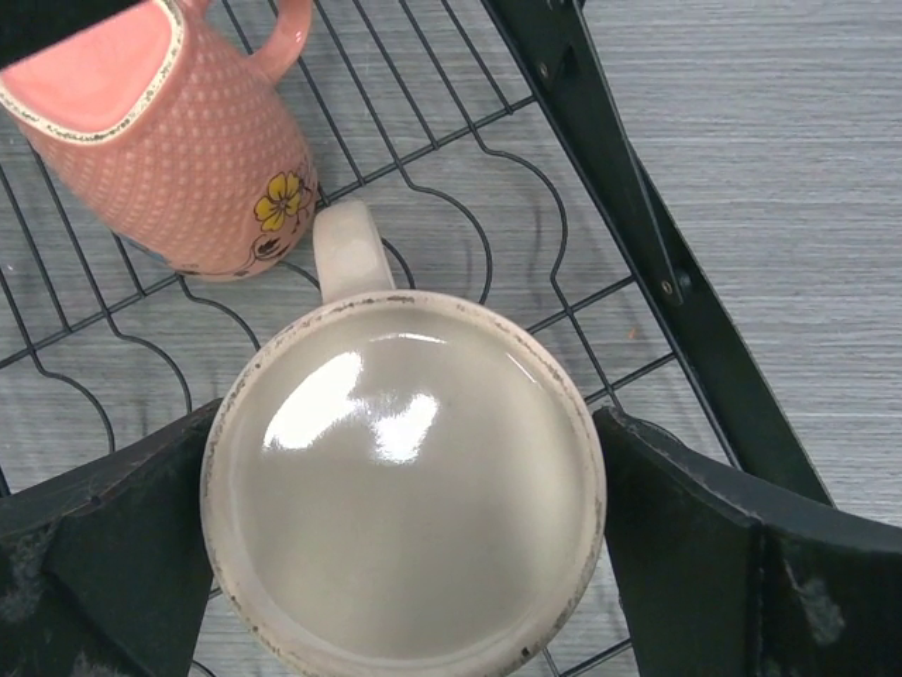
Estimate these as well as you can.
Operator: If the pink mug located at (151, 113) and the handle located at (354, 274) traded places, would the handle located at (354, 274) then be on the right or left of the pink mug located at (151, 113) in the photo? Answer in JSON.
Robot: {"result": "left"}
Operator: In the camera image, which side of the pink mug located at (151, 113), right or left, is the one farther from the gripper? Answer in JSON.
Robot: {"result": "left"}
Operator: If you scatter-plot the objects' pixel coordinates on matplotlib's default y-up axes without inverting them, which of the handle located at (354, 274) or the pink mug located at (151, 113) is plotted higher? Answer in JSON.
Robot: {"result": "the handle"}
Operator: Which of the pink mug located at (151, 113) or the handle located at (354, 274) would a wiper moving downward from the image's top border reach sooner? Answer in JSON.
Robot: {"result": "the pink mug"}
